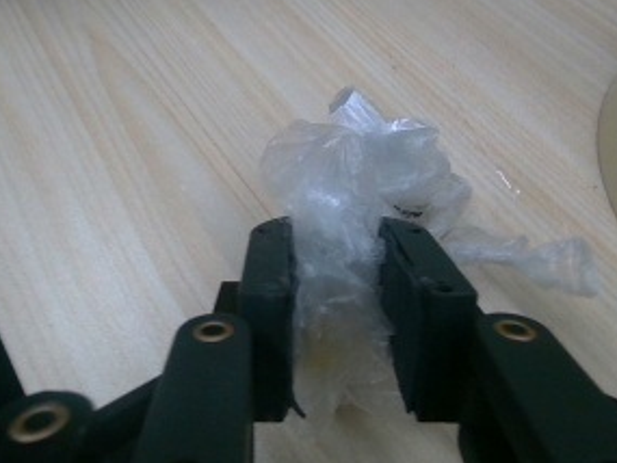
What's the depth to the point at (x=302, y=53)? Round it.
About 0.16 m
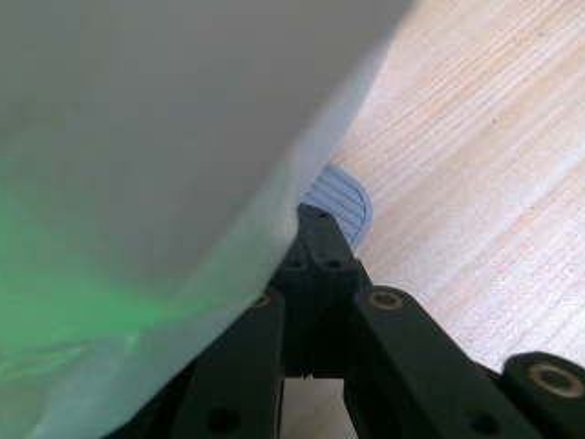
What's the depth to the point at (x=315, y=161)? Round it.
About 0.12 m
